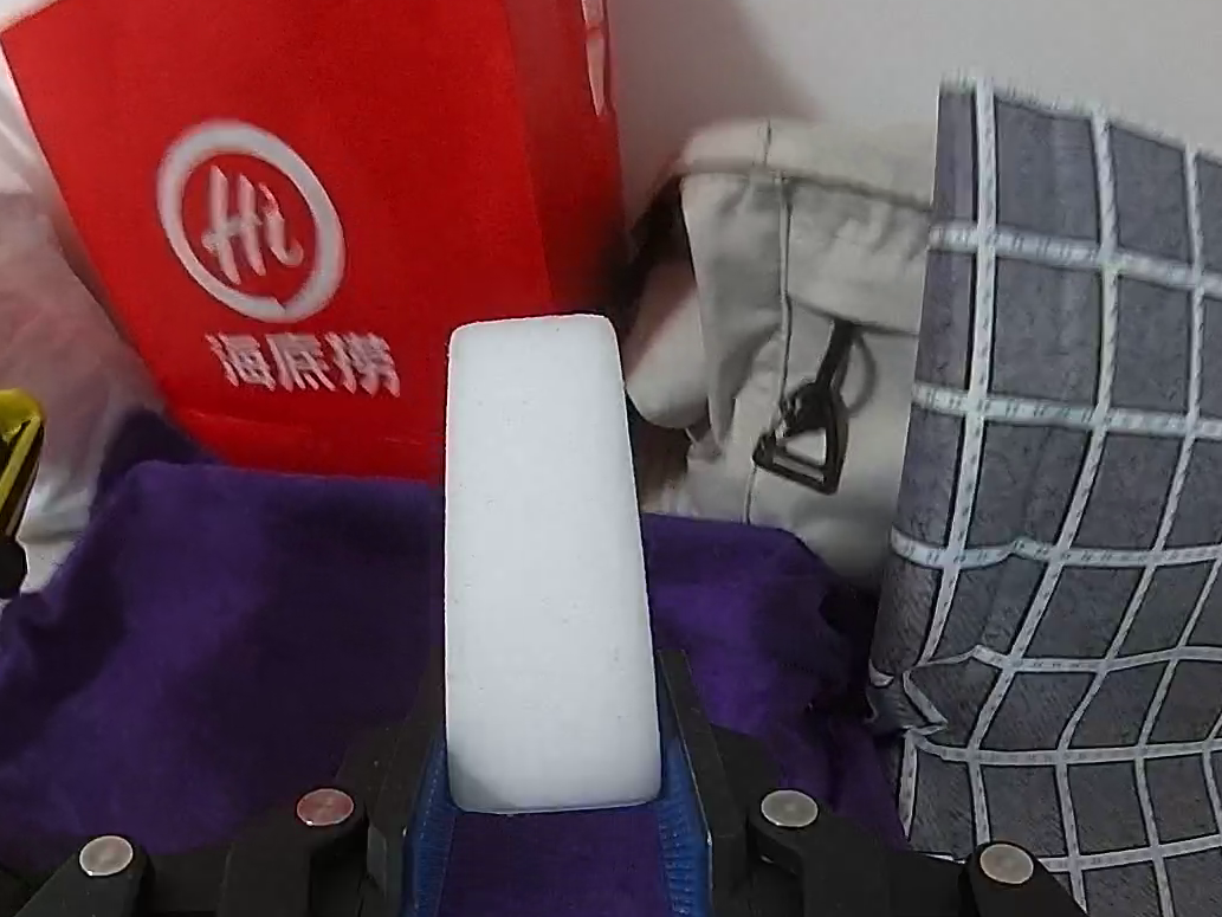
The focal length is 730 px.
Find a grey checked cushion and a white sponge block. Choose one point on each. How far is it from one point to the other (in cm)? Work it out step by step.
Grey checked cushion: at (1169, 424), depth ~ 15.5 cm
White sponge block: at (544, 579), depth ~ 10.8 cm
Gap across the image ~ 18.2 cm
Depth gap = 15.5 - 10.8 = 4.7 cm
Total distance = sqrt(gap across the image**2 + depth gap**2) = sqrt(18.2**2 + 4.7**2) = 18.8 cm
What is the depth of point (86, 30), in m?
0.193
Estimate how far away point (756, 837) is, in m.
0.070
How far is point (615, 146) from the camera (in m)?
0.289
